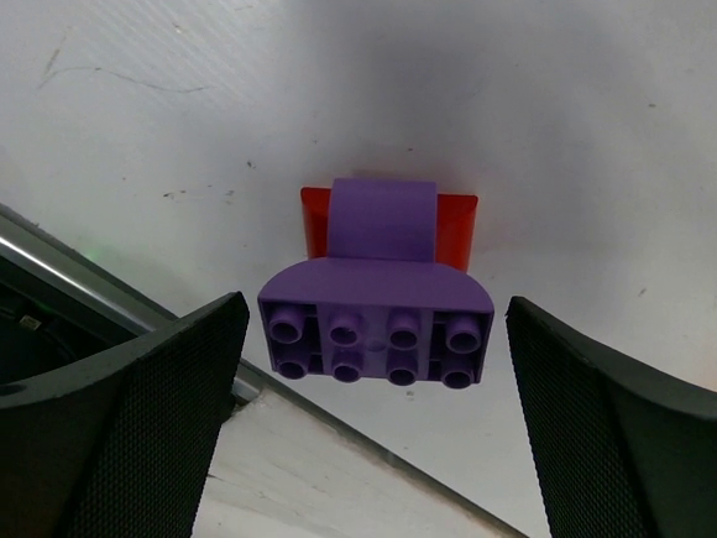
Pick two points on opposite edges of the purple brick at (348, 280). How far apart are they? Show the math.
Physical size ≈ 5.7 cm
Edges: (273, 277), (478, 286)
Size in pixels = sqrt((478 - 273)^2 + (286 - 277)^2) = 205 px
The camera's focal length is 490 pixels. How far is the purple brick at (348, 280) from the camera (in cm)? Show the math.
Depth = focal length * physical size / size in pixels = 490 * 5.7 / 205 = 13.6 cm
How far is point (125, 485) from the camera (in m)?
0.085
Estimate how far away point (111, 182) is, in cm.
17.7
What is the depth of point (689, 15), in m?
0.132
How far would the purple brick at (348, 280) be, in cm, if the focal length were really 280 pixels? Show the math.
Depth = focal length * physical size / size in pixels = 280 * 5.7 / 205 = 7.8 cm
